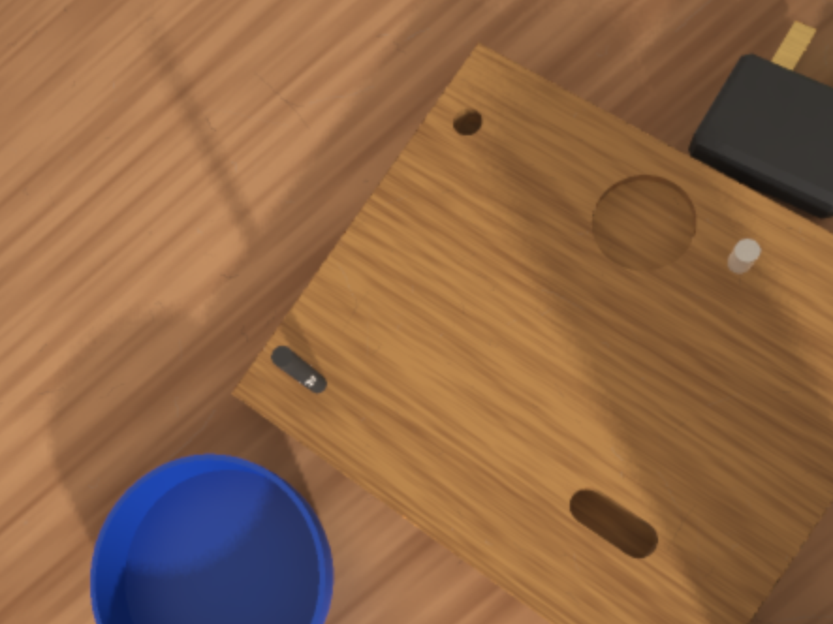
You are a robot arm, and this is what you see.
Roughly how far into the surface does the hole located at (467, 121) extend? 1 centimeter
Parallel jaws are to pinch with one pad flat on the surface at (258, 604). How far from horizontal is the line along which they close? 90 deg
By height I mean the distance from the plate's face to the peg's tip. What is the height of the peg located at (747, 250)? 1 centimeter
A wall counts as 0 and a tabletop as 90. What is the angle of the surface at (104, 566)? 5 deg
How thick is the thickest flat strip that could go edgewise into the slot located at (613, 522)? 1 centimeter
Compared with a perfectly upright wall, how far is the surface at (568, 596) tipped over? 90 deg
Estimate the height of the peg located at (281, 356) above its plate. 4 centimeters
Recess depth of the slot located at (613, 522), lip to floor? 1 centimeter
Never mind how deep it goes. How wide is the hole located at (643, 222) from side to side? 3 centimeters
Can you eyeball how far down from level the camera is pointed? 74 deg
